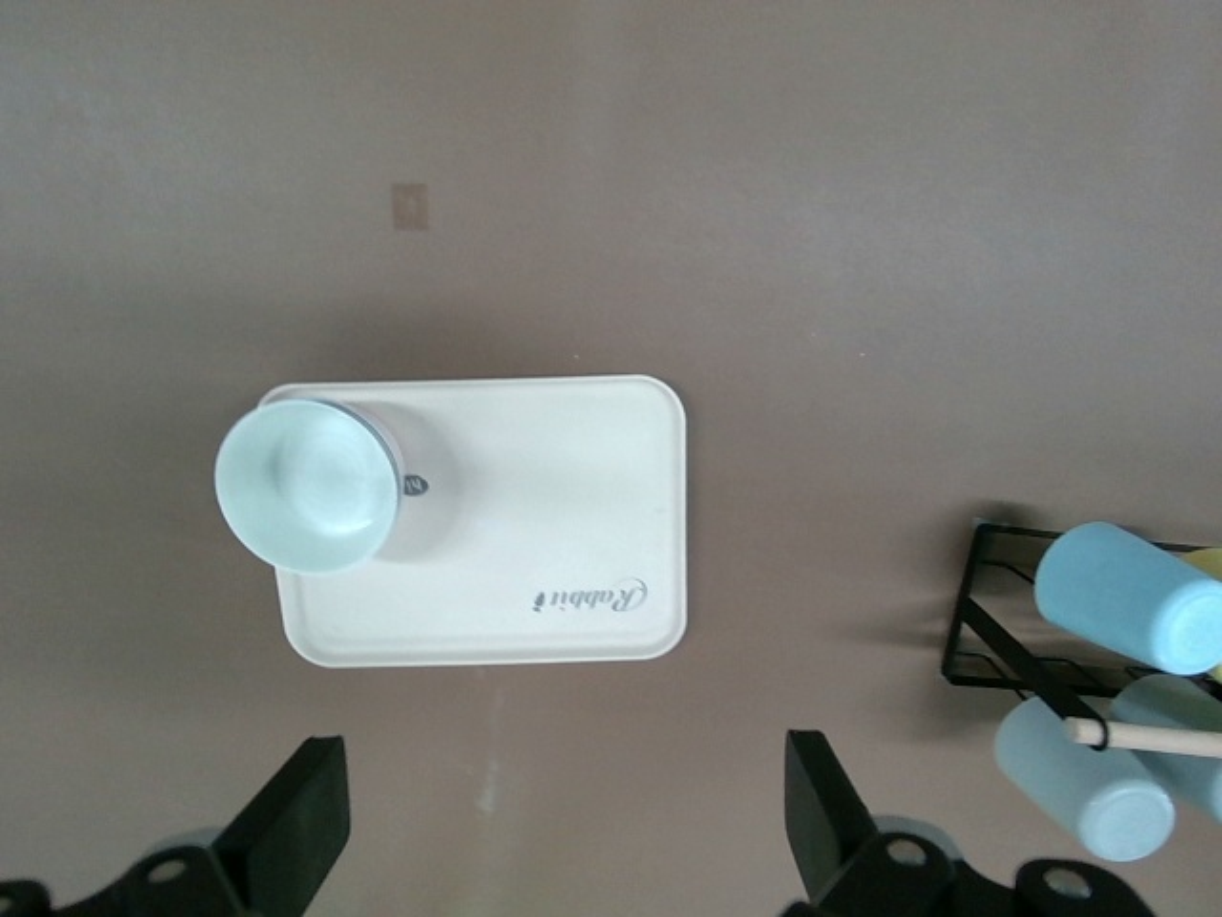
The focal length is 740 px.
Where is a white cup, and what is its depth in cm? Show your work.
Position in the image: (306, 484)
Opposite edges: (214, 487), (403, 487)
Size in pixels = 403 − 214 = 189 px
True size ≈ 12.3 cm
Distance = focal length × true size ÷ size in pixels = 740 × 12.3 ÷ 189 = 48.2 cm
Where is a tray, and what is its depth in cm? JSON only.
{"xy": [554, 497], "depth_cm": 54.4}
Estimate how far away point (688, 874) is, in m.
0.637
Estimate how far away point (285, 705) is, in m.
0.590
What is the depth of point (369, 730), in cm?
59.6
